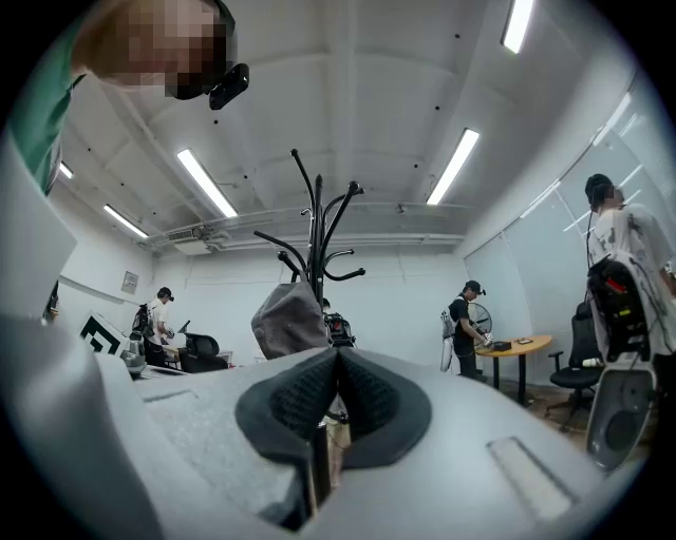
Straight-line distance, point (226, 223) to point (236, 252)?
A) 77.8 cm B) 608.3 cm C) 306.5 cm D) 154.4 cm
A
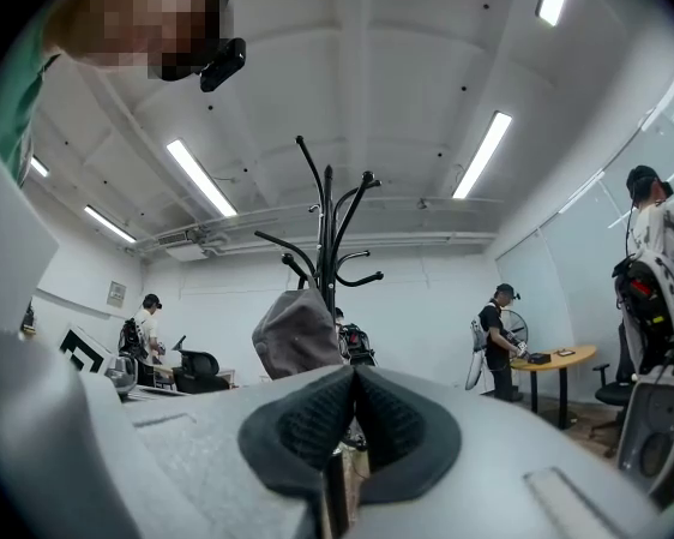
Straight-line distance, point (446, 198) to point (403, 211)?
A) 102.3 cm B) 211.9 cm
A
